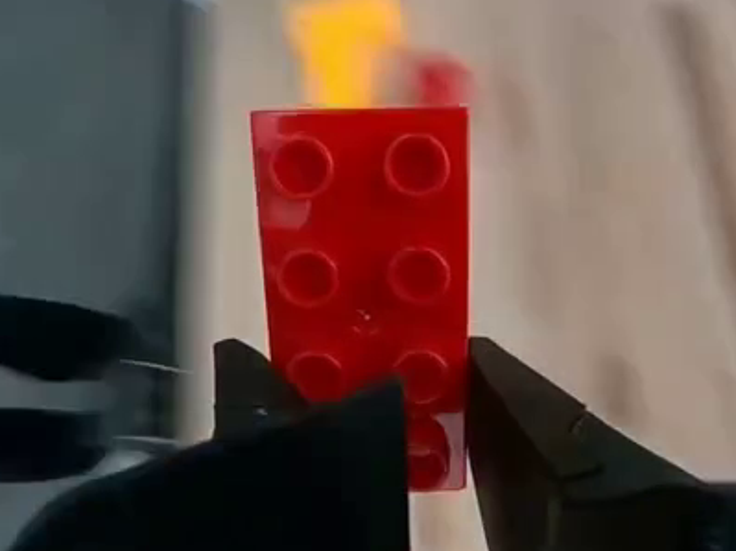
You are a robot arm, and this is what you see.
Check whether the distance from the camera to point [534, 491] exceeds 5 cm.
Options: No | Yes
Yes
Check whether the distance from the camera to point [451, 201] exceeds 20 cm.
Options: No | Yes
No
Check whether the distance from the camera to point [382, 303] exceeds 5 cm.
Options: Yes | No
Yes
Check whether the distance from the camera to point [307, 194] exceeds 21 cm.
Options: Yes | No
No
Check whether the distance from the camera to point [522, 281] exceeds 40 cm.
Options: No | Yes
No
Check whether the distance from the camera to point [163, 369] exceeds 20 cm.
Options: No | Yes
Yes
